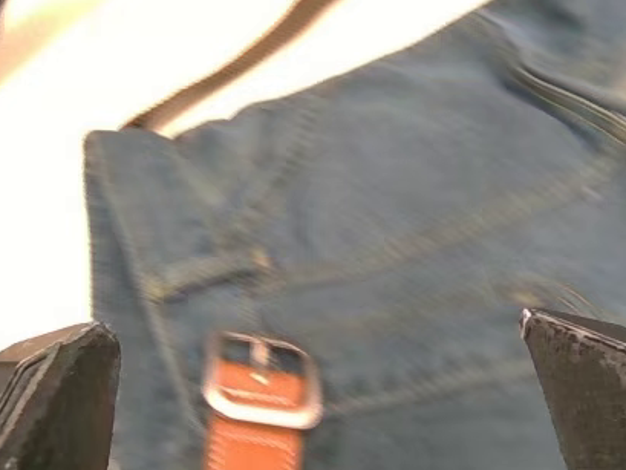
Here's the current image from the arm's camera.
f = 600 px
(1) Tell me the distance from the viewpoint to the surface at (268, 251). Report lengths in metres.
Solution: 0.266 m
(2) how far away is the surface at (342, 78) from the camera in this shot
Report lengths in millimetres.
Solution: 343 mm
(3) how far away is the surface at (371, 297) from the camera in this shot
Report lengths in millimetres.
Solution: 253 mm
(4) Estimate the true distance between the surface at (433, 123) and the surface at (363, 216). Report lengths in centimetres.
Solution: 7.3 cm
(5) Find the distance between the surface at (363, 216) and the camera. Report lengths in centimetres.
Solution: 28.2 cm
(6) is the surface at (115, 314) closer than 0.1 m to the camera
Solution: no
